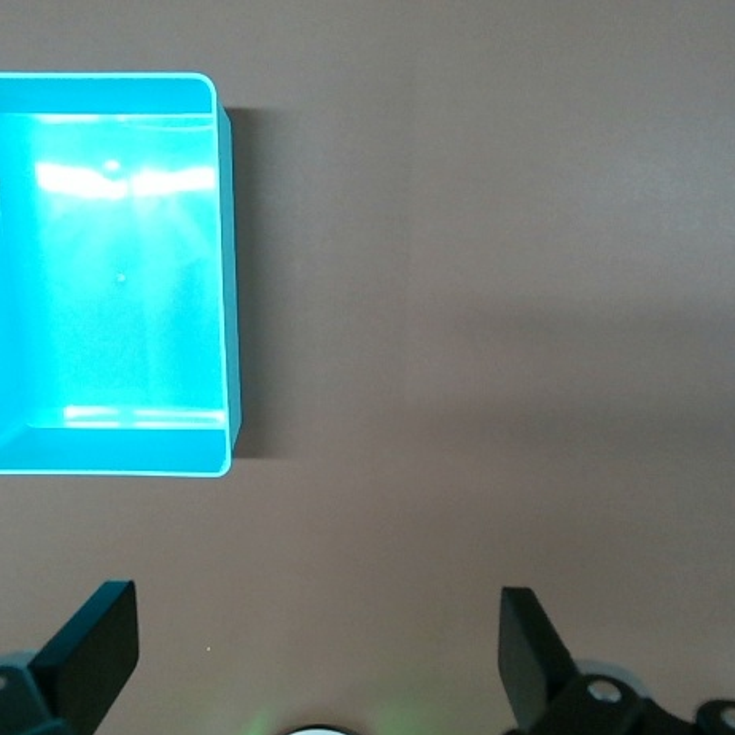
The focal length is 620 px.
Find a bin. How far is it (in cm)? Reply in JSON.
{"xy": [228, 287], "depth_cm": 53.7}
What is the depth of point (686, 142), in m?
0.560
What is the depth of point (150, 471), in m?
0.536
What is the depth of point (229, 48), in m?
0.540
